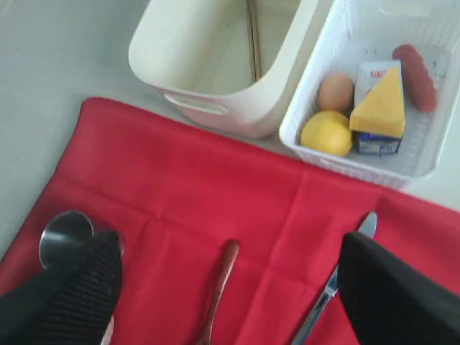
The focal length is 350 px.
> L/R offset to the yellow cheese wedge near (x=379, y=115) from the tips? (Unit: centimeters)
Right 15.0 centimeters
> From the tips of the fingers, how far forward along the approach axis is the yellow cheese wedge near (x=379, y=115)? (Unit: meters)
0.242 meters
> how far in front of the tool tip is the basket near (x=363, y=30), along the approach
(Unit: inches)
15.5 inches
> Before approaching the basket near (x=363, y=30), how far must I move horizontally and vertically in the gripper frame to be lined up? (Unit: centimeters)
Right 17.9 centimeters, up 6.7 centimeters
